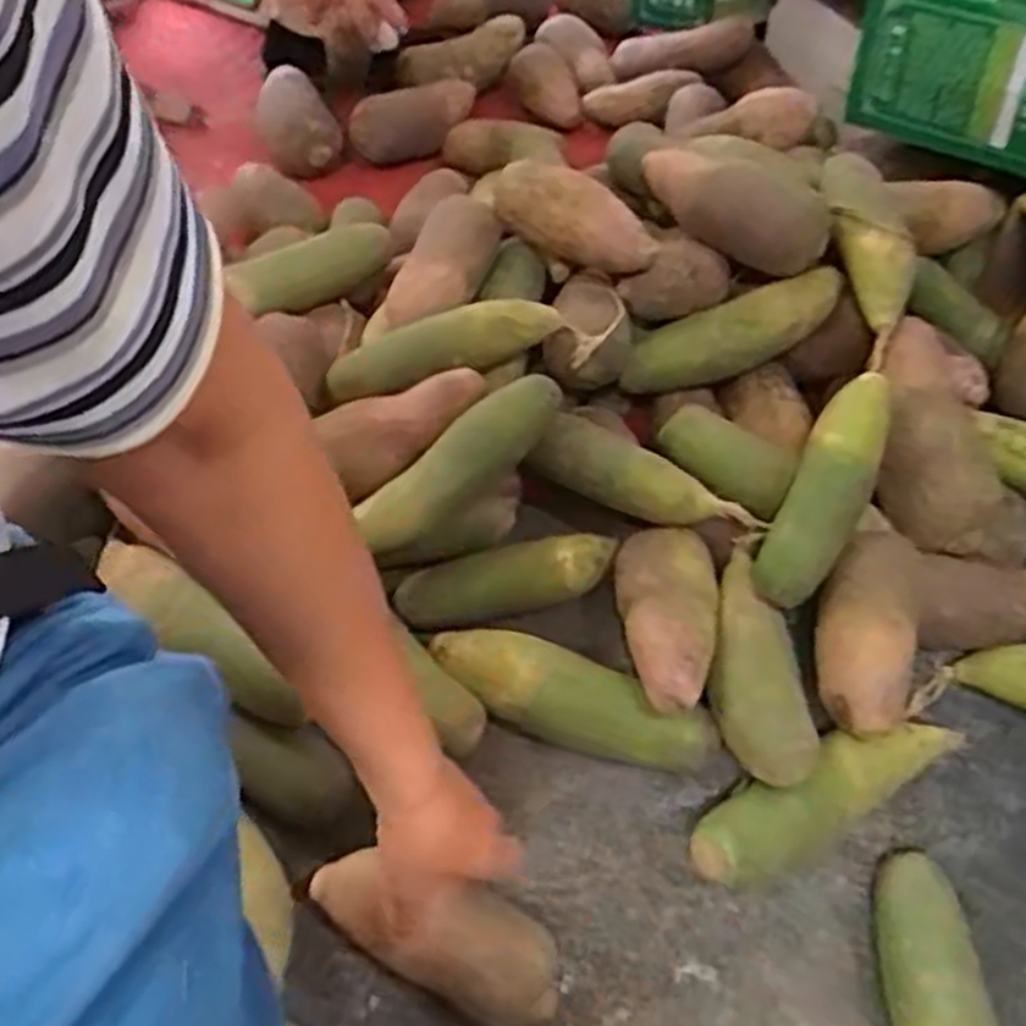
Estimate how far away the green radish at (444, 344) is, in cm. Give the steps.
Endpoints: (326, 385), (560, 315)
True span ≈ 19.9 cm
Apparent span = √((560 - 326)² + (385 - 315)²) = 244 px
Focal length ≈ 960 px
Distance = focal length × true span / apparent span = 960 × 19.9 / 244 = 78.3 cm
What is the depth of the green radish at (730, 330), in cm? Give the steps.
Endpoints: (618, 382), (841, 290)
True span ≈ 20.9 cm
Apparent span = √((841 - 618)² + (382 - 290)²) = 241 px
Distance = focal length × true span / apparent span = 960 × 20.9 / 241 = 83.3 cm
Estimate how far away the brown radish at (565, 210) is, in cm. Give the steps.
Endpoints: (499, 172), (652, 261)
True span ≈ 15.0 cm
Apparent span = √((652 - 499)² + (261 - 172)²) = 177 px
Distance = focal length × true span / apparent span = 960 × 15.0 / 177 = 81.4 cm
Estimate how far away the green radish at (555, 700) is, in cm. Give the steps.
Endpoints: (430, 639), (706, 762)
True span ≈ 21.7 cm
Apparent span = √((706 - 430)² + (762 - 639)²) = 302 px
Distance = focal length × true span / apparent span = 960 × 21.7 / 302 = 69.0 cm
